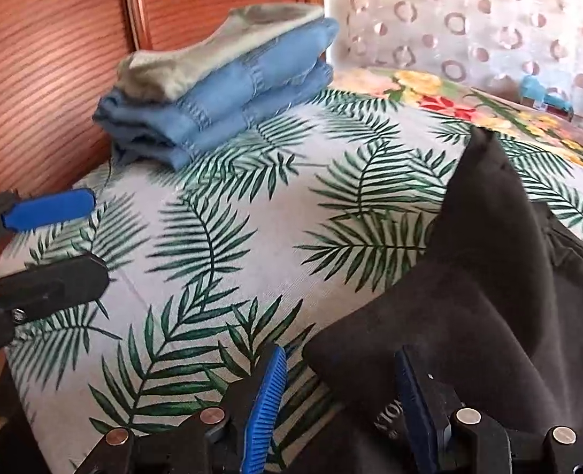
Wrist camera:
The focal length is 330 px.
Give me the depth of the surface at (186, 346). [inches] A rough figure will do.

6 in.

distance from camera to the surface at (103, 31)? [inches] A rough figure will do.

22 in.

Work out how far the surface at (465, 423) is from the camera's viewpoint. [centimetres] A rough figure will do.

6 cm.

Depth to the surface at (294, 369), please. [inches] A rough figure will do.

6 in.

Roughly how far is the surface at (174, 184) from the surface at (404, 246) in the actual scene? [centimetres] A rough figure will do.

19 cm.

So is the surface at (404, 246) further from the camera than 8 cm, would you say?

Yes.

